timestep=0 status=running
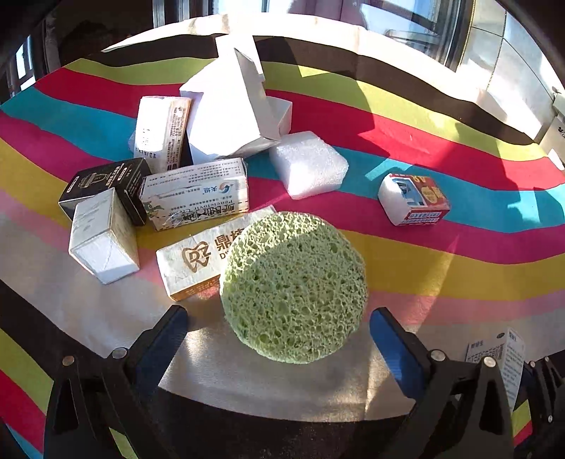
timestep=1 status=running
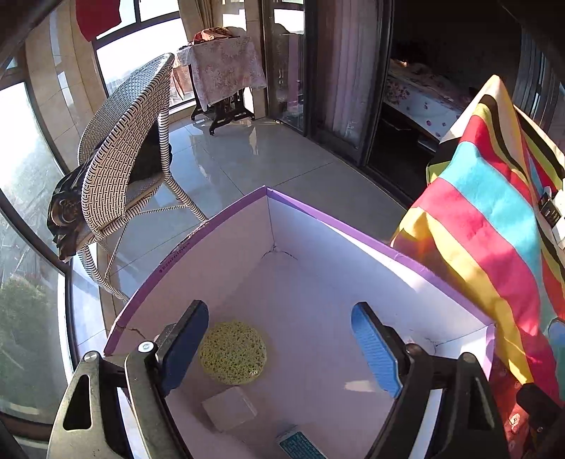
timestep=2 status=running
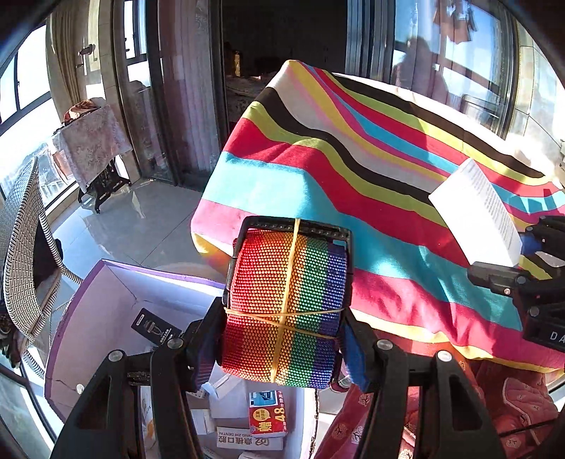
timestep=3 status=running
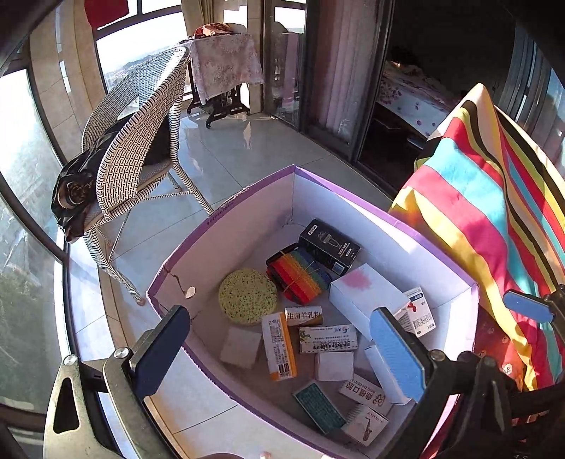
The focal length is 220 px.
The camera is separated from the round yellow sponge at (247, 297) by 28 centimeters.
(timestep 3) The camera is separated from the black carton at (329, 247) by 29 centimeters.
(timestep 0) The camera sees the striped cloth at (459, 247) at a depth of 16 centimeters.
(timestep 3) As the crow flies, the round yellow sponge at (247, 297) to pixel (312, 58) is 134 centimeters.
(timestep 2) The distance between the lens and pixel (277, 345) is 9 centimeters.
